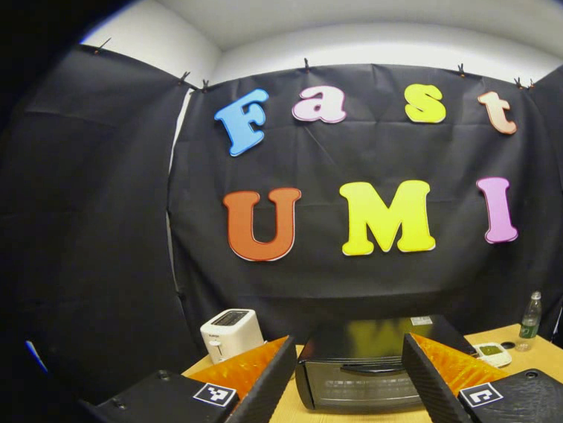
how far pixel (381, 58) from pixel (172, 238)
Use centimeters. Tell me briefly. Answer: Just about 135.5 centimeters.
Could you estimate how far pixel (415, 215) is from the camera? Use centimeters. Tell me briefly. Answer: Pixel (415, 215) sits about 70.7 centimeters away.
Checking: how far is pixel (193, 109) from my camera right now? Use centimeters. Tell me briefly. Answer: Maybe 100.4 centimeters.
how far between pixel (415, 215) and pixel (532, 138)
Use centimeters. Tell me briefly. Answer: They're about 72.9 centimeters apart.
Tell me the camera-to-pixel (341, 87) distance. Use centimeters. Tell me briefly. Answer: 88.0 centimeters.
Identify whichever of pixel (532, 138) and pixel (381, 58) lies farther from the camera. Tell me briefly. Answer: It's pixel (381, 58).
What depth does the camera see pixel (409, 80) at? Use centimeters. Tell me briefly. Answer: I'd say 81.2 centimeters.
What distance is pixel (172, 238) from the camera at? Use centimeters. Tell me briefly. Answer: About 92.2 centimeters from the camera.
